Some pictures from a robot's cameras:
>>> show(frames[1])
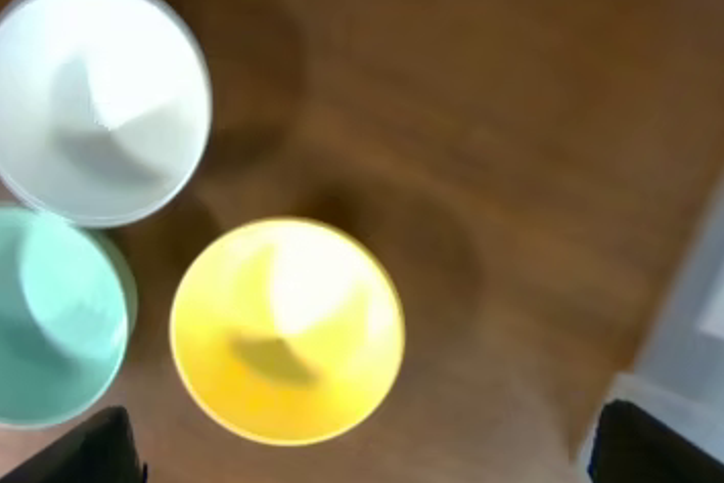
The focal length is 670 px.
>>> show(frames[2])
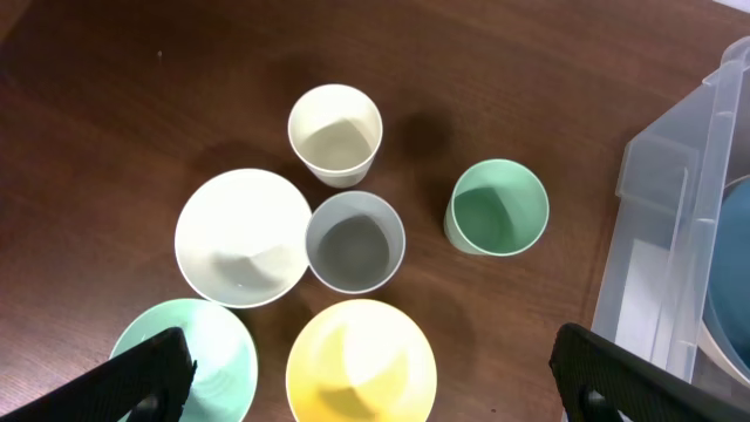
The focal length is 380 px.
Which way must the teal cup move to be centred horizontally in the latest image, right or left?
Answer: Left.
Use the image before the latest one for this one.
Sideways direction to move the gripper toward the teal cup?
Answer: Left.
